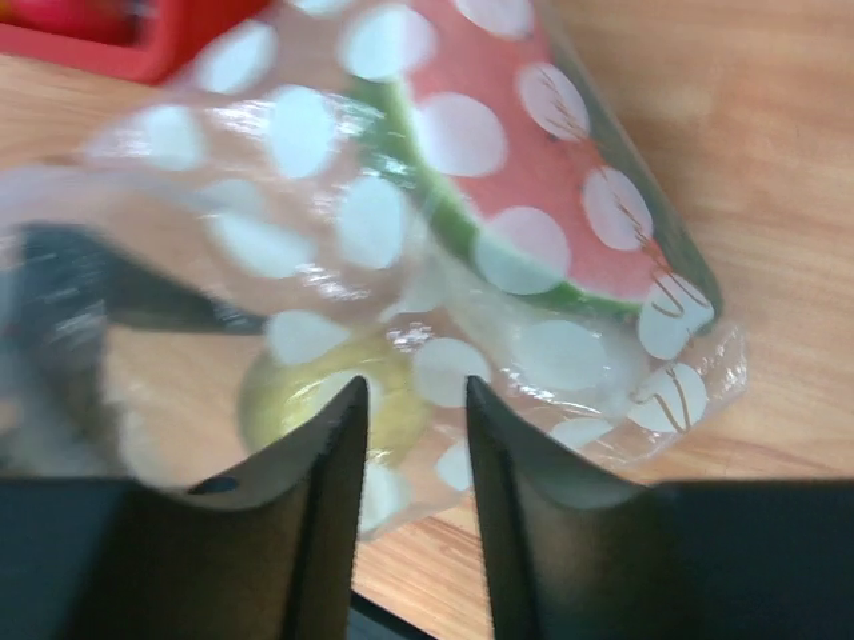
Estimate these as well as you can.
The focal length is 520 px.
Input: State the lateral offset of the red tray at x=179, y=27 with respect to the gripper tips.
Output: 104 millimetres left
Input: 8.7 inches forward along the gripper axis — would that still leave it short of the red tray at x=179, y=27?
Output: nope
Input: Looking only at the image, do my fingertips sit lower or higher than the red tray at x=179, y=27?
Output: lower
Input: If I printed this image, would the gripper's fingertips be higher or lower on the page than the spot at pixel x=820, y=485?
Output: higher
